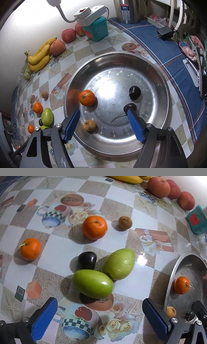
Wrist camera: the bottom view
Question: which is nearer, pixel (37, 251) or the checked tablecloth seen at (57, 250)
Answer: pixel (37, 251)

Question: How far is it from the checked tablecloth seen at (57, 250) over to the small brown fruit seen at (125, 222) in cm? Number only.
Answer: 12.3

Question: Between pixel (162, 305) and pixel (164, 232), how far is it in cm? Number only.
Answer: 16.2

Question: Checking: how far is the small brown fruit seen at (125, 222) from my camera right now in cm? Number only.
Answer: 16.6

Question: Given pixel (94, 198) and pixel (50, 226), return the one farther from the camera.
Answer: pixel (94, 198)

